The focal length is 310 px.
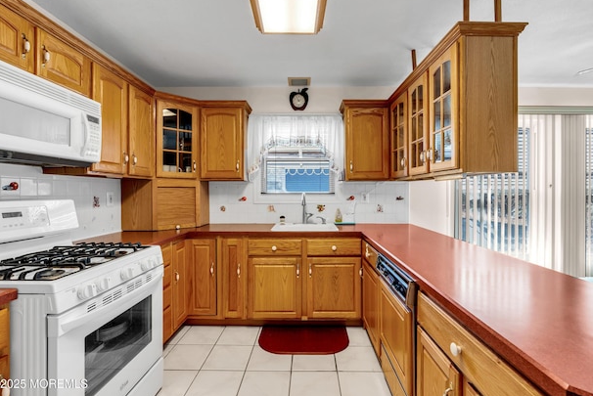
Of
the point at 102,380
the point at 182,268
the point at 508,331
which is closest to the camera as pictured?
the point at 508,331

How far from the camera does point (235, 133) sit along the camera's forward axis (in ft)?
9.97

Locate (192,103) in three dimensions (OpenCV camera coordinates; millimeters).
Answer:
(-994, -909, 2989)

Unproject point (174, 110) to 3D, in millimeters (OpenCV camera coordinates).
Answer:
(-1133, -813, 2917)

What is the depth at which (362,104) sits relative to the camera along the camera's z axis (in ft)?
9.92

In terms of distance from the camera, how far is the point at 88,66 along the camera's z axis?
6.53 feet

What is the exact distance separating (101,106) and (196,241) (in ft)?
4.21

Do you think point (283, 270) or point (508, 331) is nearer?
point (508, 331)

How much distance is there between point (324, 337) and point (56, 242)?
202 cm

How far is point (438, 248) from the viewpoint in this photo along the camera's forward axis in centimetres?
191

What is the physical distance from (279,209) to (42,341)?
2.36 metres

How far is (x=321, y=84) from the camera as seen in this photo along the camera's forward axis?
129 inches

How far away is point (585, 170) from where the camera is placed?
3.25 meters

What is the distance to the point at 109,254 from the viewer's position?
169 centimetres

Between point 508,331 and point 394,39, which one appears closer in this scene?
point 508,331

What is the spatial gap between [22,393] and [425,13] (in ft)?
9.15

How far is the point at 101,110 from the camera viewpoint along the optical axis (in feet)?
6.73

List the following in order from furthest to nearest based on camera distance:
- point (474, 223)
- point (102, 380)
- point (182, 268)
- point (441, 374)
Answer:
point (474, 223) > point (182, 268) > point (102, 380) > point (441, 374)

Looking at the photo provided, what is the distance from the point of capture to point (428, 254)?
5.68ft

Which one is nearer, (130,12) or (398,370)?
(398,370)

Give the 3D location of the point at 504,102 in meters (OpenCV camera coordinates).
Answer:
(1.12, -0.52, 1.65)

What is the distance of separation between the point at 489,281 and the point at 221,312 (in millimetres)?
2227

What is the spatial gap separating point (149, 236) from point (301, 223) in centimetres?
147
